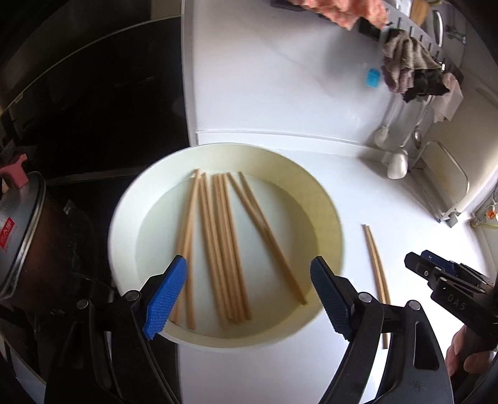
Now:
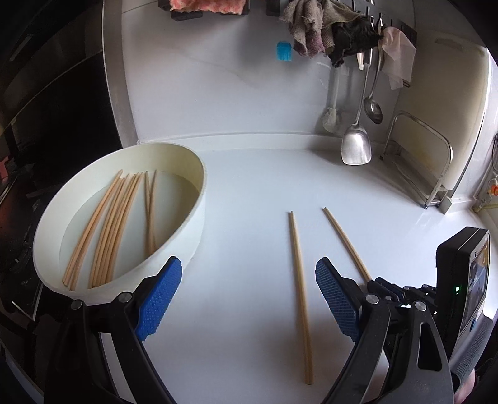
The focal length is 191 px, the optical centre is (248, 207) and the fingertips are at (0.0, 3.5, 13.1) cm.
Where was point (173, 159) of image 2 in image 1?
[265, 165]
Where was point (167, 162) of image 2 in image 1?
[257, 166]
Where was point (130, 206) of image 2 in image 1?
[231, 210]
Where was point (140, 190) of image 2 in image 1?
[232, 193]
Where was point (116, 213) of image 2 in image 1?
[216, 216]
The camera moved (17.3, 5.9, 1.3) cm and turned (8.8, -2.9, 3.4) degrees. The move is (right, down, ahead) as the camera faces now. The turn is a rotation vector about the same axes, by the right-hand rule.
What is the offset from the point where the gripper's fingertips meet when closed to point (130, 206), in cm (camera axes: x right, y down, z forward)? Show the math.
Match in image 1: (231, 210)
Lens distortion: too large to triangulate
Depth by eye ≈ 25.7 cm
Right of the camera ≈ -18.4 cm
Down from the camera ≈ -0.2 cm
Offset = (right, down, depth) - fingertips = (-18.4, -0.2, 25.7) - (0.0, 3.5, 13.1) = (-18.4, -3.7, 12.6) cm
Between the fingers? no
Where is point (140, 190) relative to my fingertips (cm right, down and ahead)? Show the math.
Match in image 1: (232, 193)
Lens distortion: too large to triangulate
Depth by eye ≈ 28.6 cm
Right of the camera ≈ -18.4 cm
Down from the camera ≈ -3.0 cm
Offset = (right, down, depth) - fingertips = (-18.4, -3.0, 28.6) - (0.0, 3.5, 13.1) = (-18.4, -6.5, 15.5) cm
Between the fingers? no
